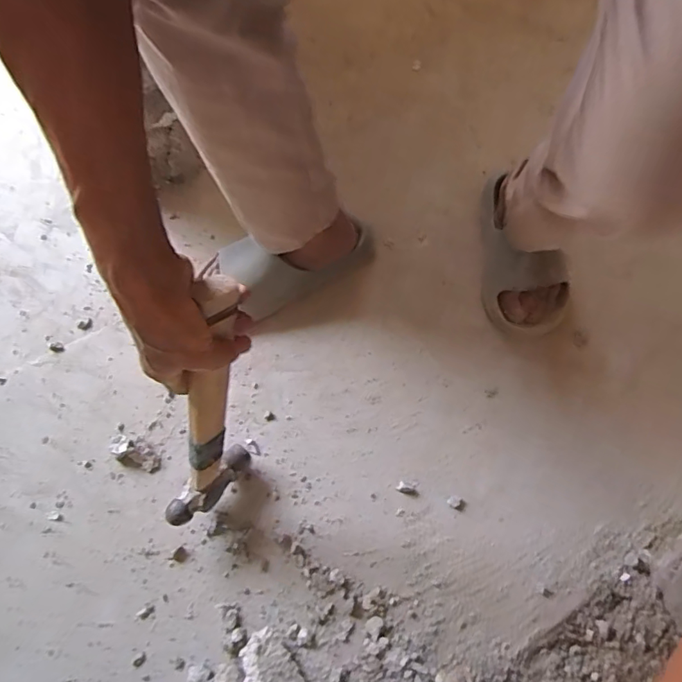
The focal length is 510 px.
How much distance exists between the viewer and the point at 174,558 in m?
0.57

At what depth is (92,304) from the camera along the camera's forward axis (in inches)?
28.21

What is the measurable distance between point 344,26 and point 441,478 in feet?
2.85

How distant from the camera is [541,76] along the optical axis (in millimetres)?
954

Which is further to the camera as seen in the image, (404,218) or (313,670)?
(404,218)

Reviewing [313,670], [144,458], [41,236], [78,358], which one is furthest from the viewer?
[41,236]

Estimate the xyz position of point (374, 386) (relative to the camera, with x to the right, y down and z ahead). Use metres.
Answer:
(0.044, 0.059, 0.672)

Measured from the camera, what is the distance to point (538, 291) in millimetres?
703

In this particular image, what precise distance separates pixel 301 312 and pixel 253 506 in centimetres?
26.6

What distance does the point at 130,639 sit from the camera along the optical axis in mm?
531

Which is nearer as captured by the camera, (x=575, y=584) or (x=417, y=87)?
(x=575, y=584)

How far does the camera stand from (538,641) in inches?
21.22

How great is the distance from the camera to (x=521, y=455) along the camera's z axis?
0.63 metres

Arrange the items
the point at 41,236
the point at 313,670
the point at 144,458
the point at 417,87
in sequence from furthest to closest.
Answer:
the point at 417,87
the point at 41,236
the point at 144,458
the point at 313,670

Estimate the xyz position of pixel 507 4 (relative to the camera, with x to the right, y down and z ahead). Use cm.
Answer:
(34.2, -69.0, 105.3)

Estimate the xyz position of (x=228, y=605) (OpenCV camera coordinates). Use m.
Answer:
(-0.120, 0.281, 0.545)

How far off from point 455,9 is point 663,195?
923 mm

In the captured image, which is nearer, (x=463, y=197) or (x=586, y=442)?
(x=586, y=442)

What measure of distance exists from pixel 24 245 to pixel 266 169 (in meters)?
0.44

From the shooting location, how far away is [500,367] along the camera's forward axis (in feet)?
2.26

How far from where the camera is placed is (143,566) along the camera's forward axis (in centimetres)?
56.3

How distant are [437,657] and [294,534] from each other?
193 mm

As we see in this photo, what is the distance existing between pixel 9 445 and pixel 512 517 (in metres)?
0.60
